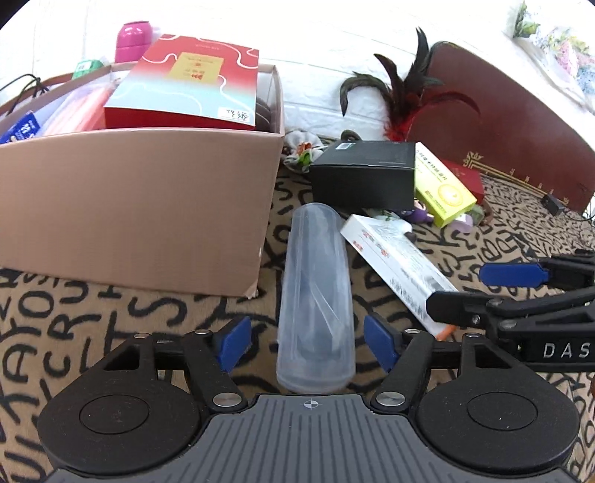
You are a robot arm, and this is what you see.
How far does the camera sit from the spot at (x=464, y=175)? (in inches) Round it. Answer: It's roughly 14 inches from the lens.
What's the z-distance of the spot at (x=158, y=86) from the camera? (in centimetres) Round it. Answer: That's 14 centimetres.
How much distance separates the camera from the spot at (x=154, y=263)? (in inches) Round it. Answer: 6 inches, roughly.
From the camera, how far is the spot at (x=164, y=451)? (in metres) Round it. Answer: About 0.04 metres.
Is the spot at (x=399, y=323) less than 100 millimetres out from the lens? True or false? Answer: false
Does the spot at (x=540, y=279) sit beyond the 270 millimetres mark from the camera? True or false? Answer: false
